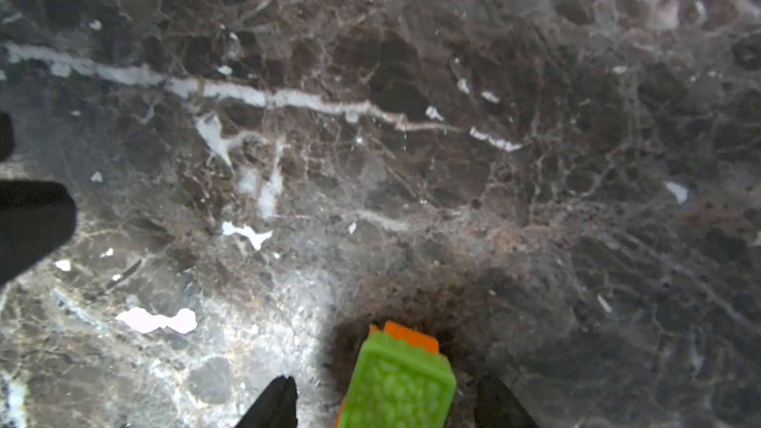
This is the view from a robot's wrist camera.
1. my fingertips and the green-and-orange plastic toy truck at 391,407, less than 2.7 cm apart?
Yes
